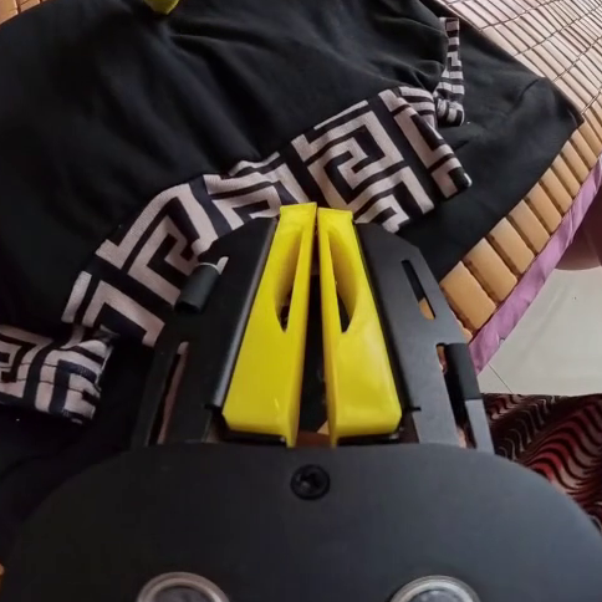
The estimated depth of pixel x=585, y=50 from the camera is 25 centimetres.
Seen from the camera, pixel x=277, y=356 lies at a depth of 8 centimetres.
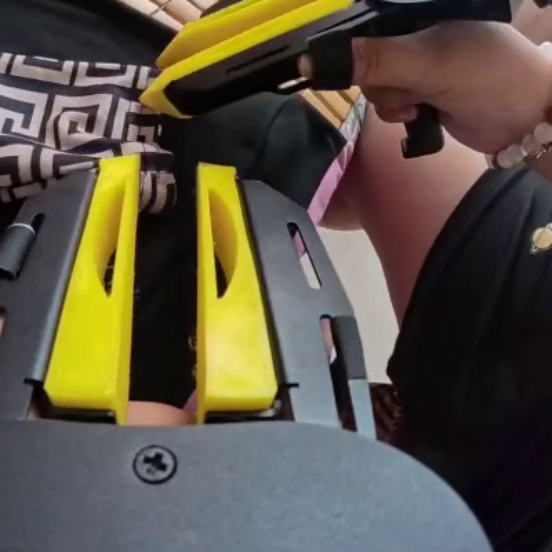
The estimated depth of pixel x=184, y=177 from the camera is 20 centimetres.
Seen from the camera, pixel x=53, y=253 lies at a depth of 8 centimetres.
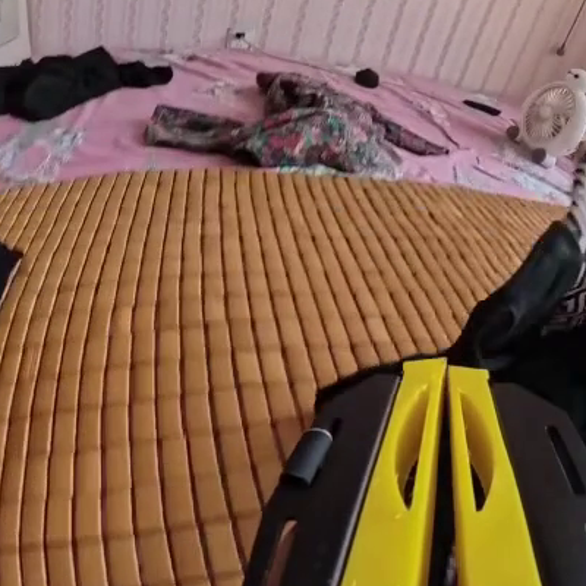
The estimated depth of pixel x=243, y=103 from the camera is 103 centimetres.
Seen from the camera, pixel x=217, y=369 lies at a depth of 39 centimetres.
